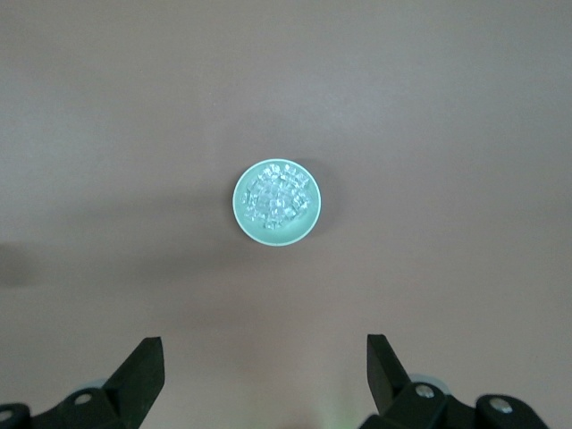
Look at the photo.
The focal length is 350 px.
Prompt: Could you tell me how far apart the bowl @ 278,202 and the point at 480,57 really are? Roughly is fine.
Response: 39 cm

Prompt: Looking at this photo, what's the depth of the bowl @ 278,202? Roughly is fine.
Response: 56 cm

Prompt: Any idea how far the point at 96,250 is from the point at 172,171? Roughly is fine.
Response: 20 cm

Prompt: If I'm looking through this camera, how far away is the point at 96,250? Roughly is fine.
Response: 59 cm

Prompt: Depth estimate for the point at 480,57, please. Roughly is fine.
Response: 54 cm

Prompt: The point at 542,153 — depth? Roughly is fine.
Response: 57 cm

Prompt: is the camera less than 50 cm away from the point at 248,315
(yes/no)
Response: no

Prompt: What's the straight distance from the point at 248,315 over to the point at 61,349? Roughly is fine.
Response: 36 cm

